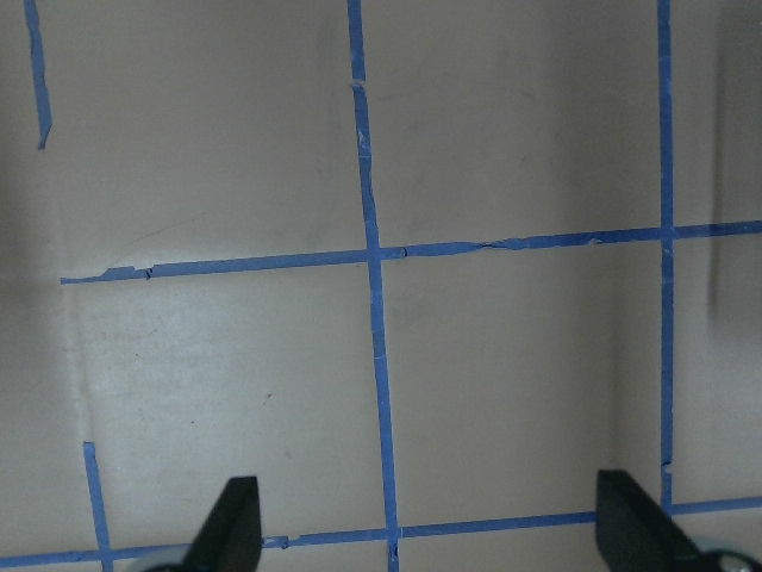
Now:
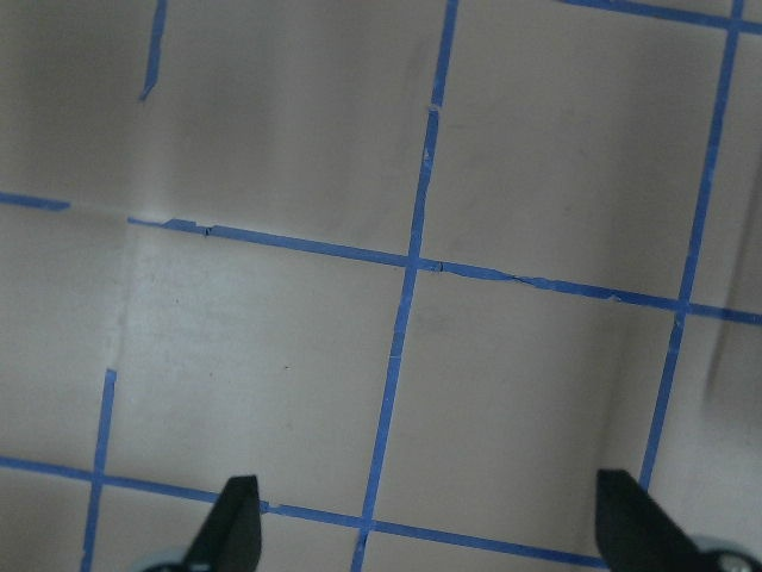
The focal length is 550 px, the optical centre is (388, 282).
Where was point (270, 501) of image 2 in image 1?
[289, 534]
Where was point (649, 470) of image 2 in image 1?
[669, 407]
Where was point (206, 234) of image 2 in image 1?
[148, 276]
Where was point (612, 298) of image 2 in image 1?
[592, 242]
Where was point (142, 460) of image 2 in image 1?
[145, 525]
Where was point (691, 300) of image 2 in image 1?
[675, 224]
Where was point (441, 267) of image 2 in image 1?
[405, 252]
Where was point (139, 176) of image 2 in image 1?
[61, 233]
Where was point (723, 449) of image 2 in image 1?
[740, 369]
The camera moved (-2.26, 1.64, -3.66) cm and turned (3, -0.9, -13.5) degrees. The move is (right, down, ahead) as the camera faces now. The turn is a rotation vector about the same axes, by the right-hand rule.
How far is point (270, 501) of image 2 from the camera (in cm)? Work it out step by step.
Match in image 1: (289, 534)
Lens distortion: small
With the camera's turn undone = (289, 534) rotated by (-3, 0.9, 13.5) degrees = (235, 538)
Disparity in y = 538 - 501 = 37 px
Pixels from centre = 538 - 282 = 256 px
Depth = (focal length · move down - pixels from centre · move ahead) / disparity = (550 · 1.64 - 256 · (-3.66)) / 37 = (902 - (-936.96)) / 37 = 1838.96 / 37 = 49.7 cm
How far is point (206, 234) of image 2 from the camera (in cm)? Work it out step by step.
Match in image 1: (148, 276)
Lens distortion: small
With the camera's turn undone = (148, 276) rotated by (-3, 0.9, 13.5) degrees = (163, 250)
Disparity in x = 163 - 206 = -43 px
Pixels from centre = 163 - 388 = -225 px
Depth = (focal length · move right - pixels from centre · move ahead) / disparity = (550 · (-2.26) - (-225) · (-3.66)) / (-43) = (-1243 - 823.5) / (-43) = -2066.5 / (-43) = 48.1 cm
